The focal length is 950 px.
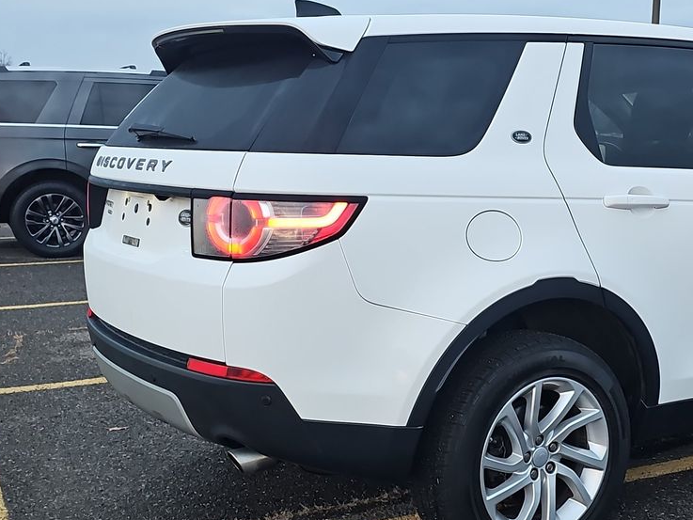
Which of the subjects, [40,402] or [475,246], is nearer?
[475,246]

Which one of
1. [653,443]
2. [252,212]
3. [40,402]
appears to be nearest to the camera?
[252,212]

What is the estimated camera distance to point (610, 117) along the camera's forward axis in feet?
10.4

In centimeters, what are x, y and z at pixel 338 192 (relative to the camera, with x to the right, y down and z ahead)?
(-2, -19, 268)

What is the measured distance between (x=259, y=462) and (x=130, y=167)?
110 cm

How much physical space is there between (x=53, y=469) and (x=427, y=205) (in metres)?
2.30

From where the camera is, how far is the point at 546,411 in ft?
9.83

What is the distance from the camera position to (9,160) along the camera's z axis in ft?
33.9

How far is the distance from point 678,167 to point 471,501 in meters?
1.39

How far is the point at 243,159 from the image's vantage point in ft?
9.20

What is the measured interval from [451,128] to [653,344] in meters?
1.02

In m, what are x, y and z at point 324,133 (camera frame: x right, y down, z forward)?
(-0.05, -0.36, 2.78)

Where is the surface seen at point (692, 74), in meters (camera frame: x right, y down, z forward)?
(1.30, -0.70, 3.44)

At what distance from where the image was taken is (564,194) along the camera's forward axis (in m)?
2.97

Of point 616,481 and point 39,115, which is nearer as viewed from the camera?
point 616,481

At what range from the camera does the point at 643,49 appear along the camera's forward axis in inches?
132

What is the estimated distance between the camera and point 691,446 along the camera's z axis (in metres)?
4.09

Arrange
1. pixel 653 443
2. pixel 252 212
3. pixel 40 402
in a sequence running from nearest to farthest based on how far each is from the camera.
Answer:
pixel 252 212 → pixel 653 443 → pixel 40 402

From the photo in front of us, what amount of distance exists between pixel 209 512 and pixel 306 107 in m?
1.66

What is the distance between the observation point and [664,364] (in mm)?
3171

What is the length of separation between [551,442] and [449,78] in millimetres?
1202

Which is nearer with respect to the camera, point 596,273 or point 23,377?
point 596,273

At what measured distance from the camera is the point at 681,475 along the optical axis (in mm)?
3749
